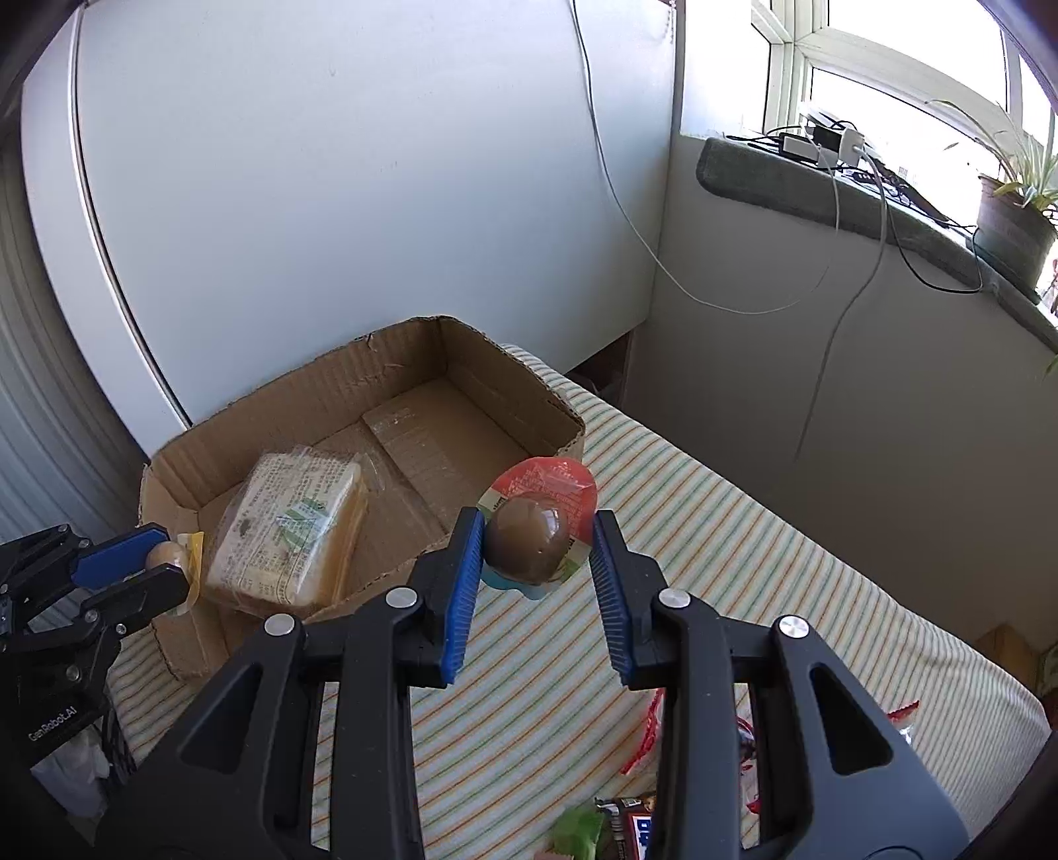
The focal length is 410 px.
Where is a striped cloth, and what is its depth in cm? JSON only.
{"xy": [537, 727], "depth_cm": 15.4}
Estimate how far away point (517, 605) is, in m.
0.202
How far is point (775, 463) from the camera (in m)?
0.562
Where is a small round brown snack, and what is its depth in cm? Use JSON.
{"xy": [527, 532], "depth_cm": 10.9}
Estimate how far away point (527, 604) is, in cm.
20.3
